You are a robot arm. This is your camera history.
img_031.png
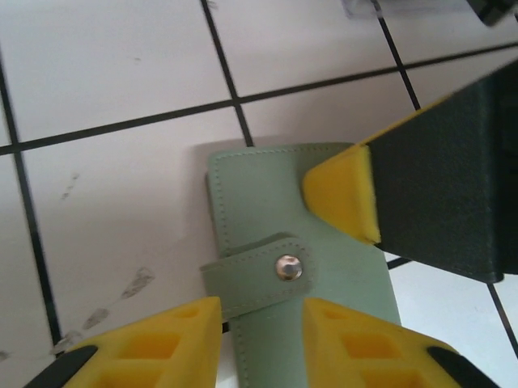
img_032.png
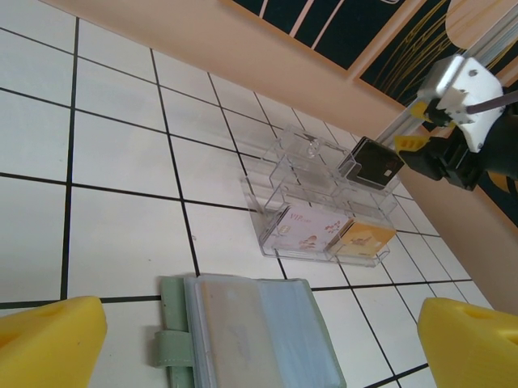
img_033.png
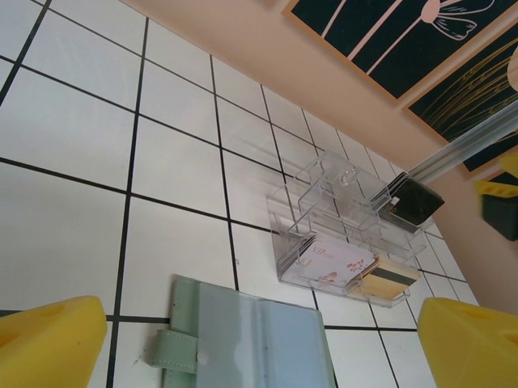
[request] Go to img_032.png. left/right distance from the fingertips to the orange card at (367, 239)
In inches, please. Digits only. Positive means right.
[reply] 5.3
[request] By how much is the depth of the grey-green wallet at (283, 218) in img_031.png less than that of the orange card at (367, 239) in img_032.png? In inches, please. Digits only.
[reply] 10.5
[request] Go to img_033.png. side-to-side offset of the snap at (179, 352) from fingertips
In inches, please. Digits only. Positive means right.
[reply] -2.1
